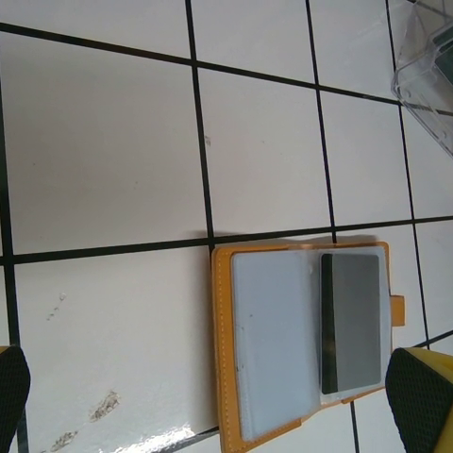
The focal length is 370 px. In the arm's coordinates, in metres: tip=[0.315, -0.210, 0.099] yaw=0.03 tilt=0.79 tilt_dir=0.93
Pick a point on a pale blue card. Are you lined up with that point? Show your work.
Pale blue card: at (272, 344)
Going straight down, the gripper lands at: (99, 325)
Error right in the image ≈ 0.094 m
Error up in the image ≈ -0.015 m
Image right, in the arm's axes = (cos(yaw), sin(yaw)) = (cos(0.03), sin(0.03)) = (1.000, 0.030)
Image up, in the arm's axes = (-sin(yaw), cos(yaw)) = (-0.030, 1.000)
Move = error right · image right + error up · image up = 0.094 · (1.000, 0.030) + (-0.015) · (-0.030, 1.000) = (0.094, -0.012) m
Goal = tip + move = (0.315, -0.210) + (0.094, -0.012) = (0.409, -0.222) m
Distance to move = √(0.094² + (-0.012)²) = 0.095 m
Lined up (within 0.02 m)? 0.095 ≥ 0.02, so no
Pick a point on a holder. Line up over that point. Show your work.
Holder: at (223, 359)
Going straight down, the gripper lands at: (99, 325)
Error right in the image ≈ 0.059 m
Error up in the image ≈ -0.019 m
Image right, in the arm's axes = (cos(yaw), sin(yaw)) = (cos(0.03), sin(0.03)) = (1.000, 0.030)
Image up, in the arm's axes = (-sin(yaw), cos(yaw)) = (-0.030, 1.000)
Move = error right · image right + error up · image up = 0.059 · (1.000, 0.030) + (-0.019) · (-0.030, 1.000) = (0.060, -0.017) m
Goal = tip + move = (0.315, -0.210) + (0.060, -0.017) = (0.375, -0.227) m
Distance to move = √(0.060² + (-0.017)²) = 0.062 m
Lined up before moving (within 0.02 m)? 0.062 ≥ 0.02, so no
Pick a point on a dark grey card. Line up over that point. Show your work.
Dark grey card: at (352, 322)
Going straight down, the gripper lands at: (99, 325)
Error right in the image ≈ 0.159 m
Error up in the image ≈ -0.007 m
Image right, in the arm's axes = (cos(yaw), sin(yaw)) = (cos(0.03), sin(0.03)) = (1.000, 0.030)
Image up, in the arm's axes = (-sin(yaw), cos(yaw)) = (-0.030, 1.000)
Move = error right · image right + error up · image up = 0.159 · (1.000, 0.030) + (-0.007) · (-0.030, 1.000) = (0.159, -0.002) m
Goal = tip + move = (0.315, -0.210) + (0.159, -0.002) = (0.474, -0.212) m
Distance to move = √(0.159² + (-0.002)²) = 0.159 m
Lined up before moving (within 0.02 m)? 0.159 ≥ 0.02, so no
